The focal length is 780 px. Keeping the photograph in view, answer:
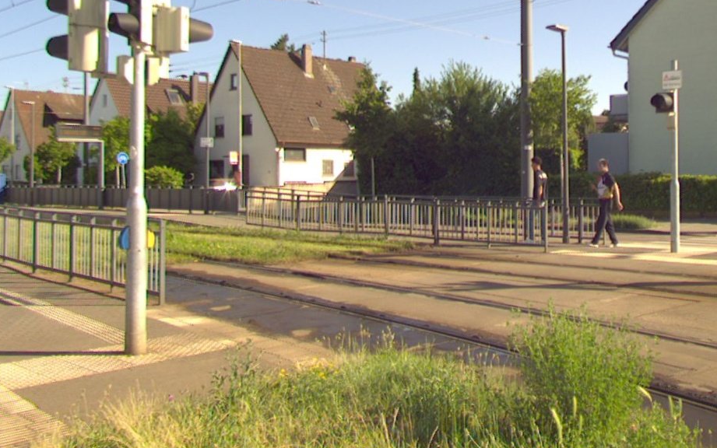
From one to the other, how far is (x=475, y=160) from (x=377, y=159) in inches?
218

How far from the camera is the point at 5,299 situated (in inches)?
409

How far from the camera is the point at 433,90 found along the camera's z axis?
31.6 metres

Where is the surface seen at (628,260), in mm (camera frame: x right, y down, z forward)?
(4591, 621, 12812)

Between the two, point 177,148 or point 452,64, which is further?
point 177,148

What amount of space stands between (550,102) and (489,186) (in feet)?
22.9

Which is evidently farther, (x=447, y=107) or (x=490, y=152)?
(x=447, y=107)

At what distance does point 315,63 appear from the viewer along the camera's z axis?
184 ft

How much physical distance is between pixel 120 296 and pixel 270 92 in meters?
41.6

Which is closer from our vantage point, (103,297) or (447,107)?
(103,297)

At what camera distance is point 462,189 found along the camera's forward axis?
3096cm

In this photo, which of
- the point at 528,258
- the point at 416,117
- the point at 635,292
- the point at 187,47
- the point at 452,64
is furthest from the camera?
the point at 416,117

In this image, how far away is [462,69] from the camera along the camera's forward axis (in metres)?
32.4

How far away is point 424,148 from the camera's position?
109 feet

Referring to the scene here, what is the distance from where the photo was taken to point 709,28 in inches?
1102

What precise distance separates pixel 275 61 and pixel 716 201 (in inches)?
1412

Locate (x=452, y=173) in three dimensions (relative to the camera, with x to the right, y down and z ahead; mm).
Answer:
(3833, -2013, 31099)

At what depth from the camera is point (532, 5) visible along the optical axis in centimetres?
2449

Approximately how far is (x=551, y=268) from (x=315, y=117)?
4086 cm

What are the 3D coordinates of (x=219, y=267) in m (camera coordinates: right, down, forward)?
(-2.36, 0.71, 14.18)

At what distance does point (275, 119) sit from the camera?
162 ft

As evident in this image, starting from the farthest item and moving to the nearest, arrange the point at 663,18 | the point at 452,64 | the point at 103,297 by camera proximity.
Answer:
the point at 452,64 → the point at 663,18 → the point at 103,297

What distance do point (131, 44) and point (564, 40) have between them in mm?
11421
